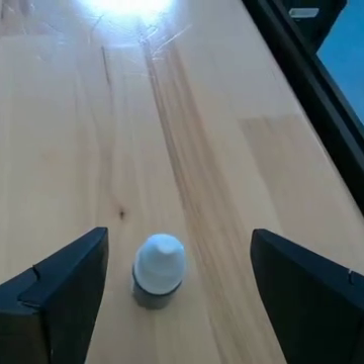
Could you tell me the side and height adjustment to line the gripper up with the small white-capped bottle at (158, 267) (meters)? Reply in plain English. Jog 0.007 m left and 0.004 m down.
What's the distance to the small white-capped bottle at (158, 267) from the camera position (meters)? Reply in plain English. I'd estimate 0.103 m.
